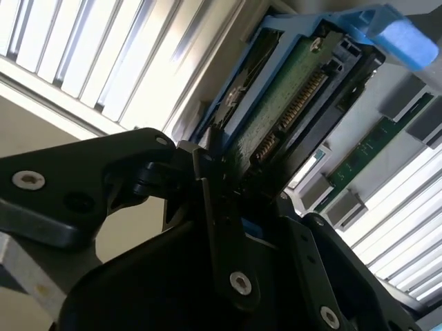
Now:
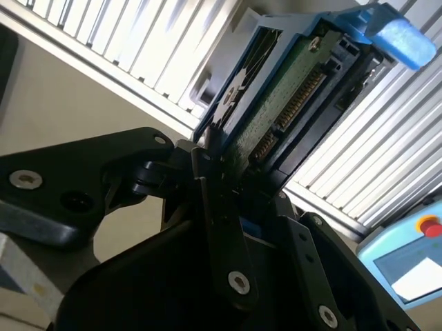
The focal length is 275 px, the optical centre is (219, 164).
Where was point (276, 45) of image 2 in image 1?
moved
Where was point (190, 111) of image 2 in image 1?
hidden
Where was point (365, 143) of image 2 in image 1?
[432, 200]
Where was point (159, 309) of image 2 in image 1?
on the gripper
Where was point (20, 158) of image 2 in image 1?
on the gripper
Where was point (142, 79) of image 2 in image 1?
[100, 108]
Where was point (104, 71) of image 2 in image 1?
[42, 96]
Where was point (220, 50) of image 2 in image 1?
[217, 66]
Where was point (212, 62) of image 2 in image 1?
[204, 84]
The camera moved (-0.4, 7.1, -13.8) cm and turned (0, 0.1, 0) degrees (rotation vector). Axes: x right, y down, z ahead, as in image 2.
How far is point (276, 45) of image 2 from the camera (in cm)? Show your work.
Same point in image 1: it moved, so can't triangulate
Depth: about 13.9 cm
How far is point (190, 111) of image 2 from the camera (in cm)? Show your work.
Same point in image 1: hidden, so can't triangulate
Depth: about 42.3 cm
